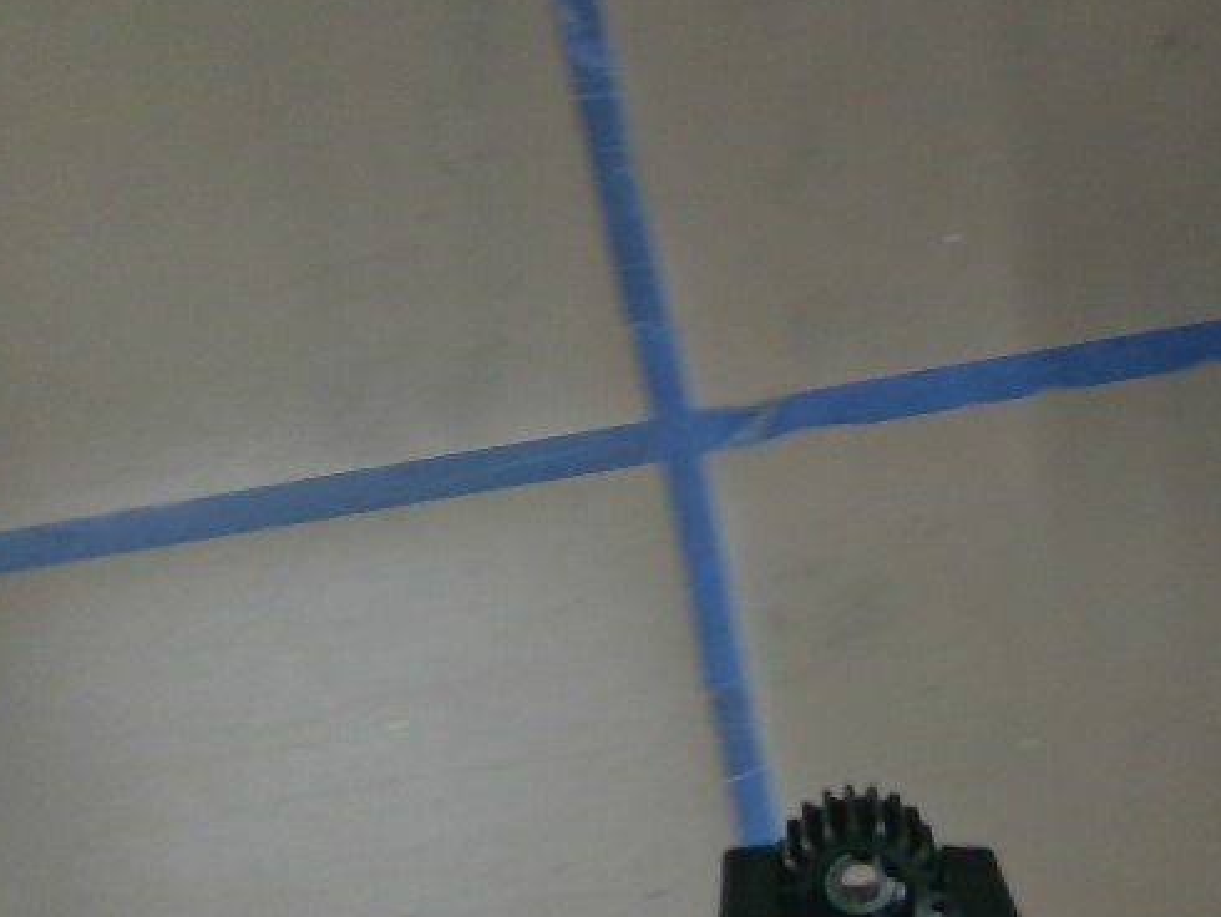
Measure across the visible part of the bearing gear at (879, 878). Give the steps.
True size ≈ 2.0 cm
Edge pixels: (785, 882), (941, 876)
Size in pixels = √((941 − 785)² + (882 − 876)²) = 156 px
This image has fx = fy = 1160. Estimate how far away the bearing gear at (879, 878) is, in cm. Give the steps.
Depth = focal length × true size / size in pixels = 1160 × 2.0 / 156 = 14.9 cm
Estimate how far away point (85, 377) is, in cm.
26.8
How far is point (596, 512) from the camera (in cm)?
27.1
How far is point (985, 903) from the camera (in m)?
0.14
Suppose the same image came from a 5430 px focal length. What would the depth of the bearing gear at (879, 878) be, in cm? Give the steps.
Depth = focal length × true size / size in pixels = 5430 × 2.0 / 156 = 69.6 cm
